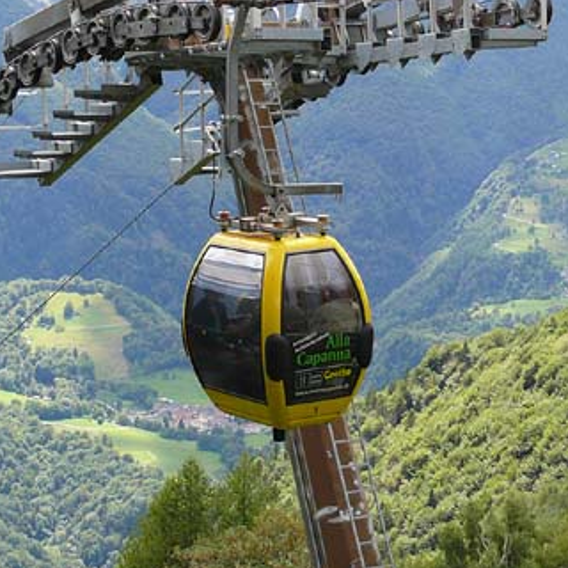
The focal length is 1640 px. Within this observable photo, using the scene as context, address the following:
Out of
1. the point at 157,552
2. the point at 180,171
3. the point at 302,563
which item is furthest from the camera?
the point at 157,552

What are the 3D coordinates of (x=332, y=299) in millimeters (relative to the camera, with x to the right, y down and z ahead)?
(453, 140, 15191)

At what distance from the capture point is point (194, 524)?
3093 cm

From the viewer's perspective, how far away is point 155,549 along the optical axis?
1206 inches

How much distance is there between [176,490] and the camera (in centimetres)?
3123

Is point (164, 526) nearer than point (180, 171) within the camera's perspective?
No

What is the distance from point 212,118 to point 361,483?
17.1ft

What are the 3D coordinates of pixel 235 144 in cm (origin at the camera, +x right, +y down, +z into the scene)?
(-51, -145, 1720)

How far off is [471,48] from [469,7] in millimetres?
471

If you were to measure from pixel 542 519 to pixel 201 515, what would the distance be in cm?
4171

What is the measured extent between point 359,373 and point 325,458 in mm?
2104

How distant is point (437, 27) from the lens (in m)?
16.1

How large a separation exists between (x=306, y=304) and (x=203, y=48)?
142 inches

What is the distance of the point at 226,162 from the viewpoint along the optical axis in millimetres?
17275

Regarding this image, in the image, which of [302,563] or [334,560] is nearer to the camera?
[334,560]

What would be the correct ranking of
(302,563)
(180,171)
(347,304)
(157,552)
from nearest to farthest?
(347,304) < (180,171) < (302,563) < (157,552)

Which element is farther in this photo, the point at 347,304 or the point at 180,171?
the point at 180,171

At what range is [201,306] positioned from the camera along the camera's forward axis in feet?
51.8

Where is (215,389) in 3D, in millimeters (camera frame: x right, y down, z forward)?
(-666, 1031, 16011)

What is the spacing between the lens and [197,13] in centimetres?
1624

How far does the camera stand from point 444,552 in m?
41.4

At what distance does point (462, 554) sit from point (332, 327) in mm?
27226

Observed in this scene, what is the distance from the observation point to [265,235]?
605 inches
